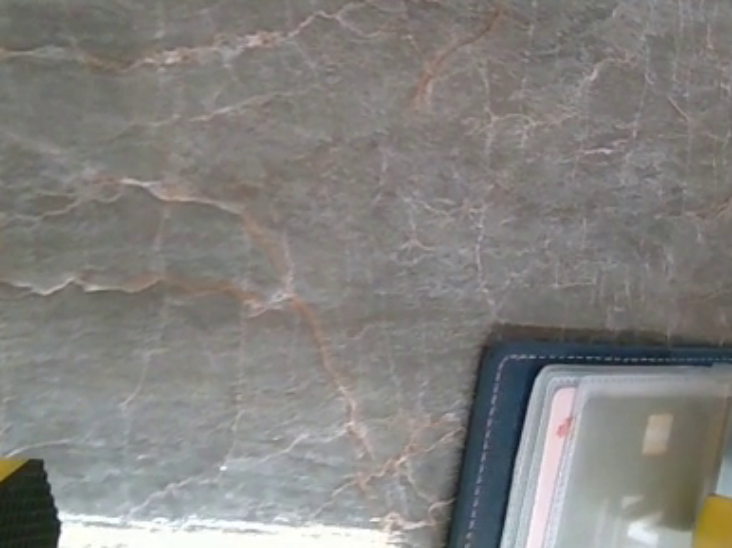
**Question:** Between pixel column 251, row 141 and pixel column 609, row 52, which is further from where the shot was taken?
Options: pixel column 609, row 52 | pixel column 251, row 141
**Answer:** pixel column 609, row 52

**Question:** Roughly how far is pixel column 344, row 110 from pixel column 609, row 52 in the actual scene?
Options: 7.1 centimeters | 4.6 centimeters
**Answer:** 7.1 centimeters

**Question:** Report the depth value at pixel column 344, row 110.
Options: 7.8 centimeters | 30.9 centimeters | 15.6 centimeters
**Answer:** 15.6 centimeters

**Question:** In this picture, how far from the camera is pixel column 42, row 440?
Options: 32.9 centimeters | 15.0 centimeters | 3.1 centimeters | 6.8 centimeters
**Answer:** 15.0 centimeters

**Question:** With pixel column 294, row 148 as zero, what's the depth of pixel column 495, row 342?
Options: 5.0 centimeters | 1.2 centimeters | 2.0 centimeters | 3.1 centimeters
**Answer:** 3.1 centimeters

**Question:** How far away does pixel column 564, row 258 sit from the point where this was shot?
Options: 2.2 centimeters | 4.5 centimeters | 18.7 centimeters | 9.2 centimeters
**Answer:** 18.7 centimeters

